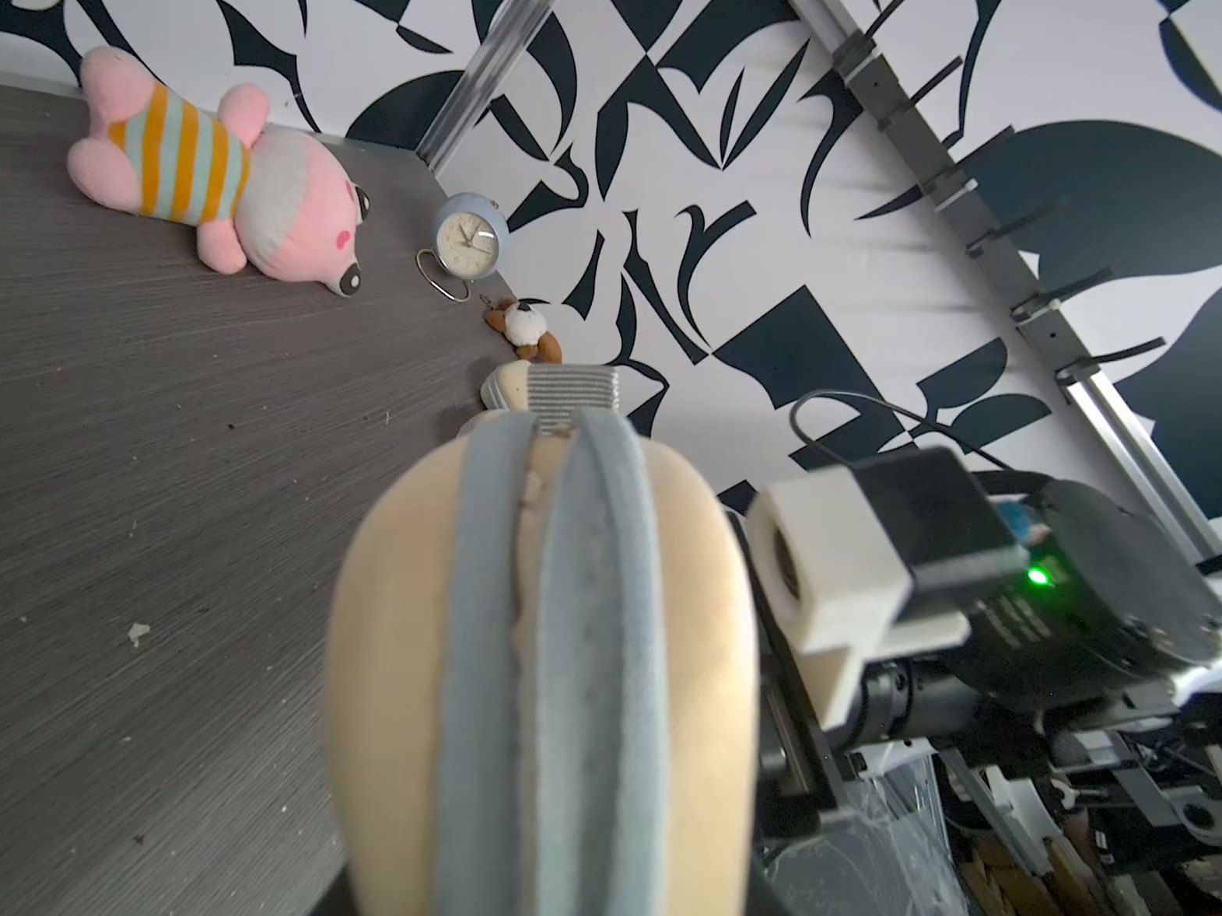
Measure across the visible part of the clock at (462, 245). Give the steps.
Physical span ≈ 7.9 cm
Edges: (433, 229), (496, 263)
Apparent span = √((496 − 433)² + (263 − 229)²) = 72 px
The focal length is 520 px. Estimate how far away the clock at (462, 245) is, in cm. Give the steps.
Distance = focal length × physical span ÷ apparent span = 520 × 7.9 ÷ 72 = 57.1 cm
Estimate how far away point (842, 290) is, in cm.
62.0
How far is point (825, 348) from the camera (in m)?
0.65
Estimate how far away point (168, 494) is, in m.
0.31
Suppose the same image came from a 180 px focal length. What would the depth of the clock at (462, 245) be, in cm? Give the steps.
Distance = focal length × physical span ÷ apparent span = 180 × 7.9 ÷ 72 = 19.8 cm
